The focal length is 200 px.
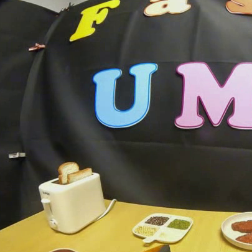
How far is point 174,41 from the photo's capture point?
2.706 ft

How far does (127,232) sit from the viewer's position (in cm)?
52.7

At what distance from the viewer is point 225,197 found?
653mm

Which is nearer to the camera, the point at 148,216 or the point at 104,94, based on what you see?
the point at 148,216

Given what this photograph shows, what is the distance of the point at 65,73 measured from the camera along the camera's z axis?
1103 mm

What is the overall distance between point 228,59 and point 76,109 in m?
0.73

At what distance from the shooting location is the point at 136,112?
85.7 centimetres

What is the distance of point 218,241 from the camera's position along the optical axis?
39.3 cm

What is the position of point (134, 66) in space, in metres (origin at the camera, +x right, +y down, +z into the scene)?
(0.015, -0.302, 0.890)

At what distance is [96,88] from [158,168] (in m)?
0.52

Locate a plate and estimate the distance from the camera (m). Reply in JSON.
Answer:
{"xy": [234, 237], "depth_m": 0.381}

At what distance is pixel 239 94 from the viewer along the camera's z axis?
670 mm

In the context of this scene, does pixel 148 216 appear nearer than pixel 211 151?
Yes

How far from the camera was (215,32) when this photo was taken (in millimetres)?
749

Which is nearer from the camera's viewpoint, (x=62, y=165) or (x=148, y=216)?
(x=148, y=216)

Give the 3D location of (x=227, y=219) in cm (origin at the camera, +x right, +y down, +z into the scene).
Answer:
(26.4, 30.1, 45.5)

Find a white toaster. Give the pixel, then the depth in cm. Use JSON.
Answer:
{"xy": [72, 201], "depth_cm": 56.1}

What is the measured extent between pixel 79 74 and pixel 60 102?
0.608ft

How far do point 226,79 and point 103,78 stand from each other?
554 millimetres
